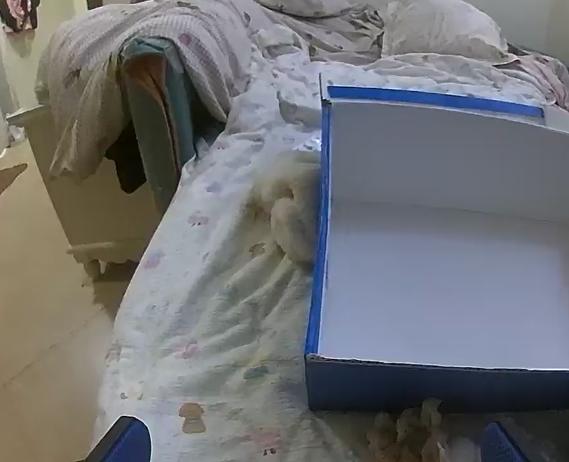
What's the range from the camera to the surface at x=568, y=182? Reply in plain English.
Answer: Close to 334 mm.
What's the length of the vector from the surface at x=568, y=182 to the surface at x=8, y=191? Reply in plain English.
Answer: 2343 mm
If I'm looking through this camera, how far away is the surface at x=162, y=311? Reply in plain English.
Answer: The depth is 358 mm.
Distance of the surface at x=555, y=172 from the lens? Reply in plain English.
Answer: Around 329 mm.
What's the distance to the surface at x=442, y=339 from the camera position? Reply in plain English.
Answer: About 305 mm.
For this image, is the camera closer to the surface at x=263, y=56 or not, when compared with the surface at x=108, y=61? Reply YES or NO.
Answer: NO
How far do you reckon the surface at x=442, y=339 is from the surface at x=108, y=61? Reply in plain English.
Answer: About 606 mm, straight-line.
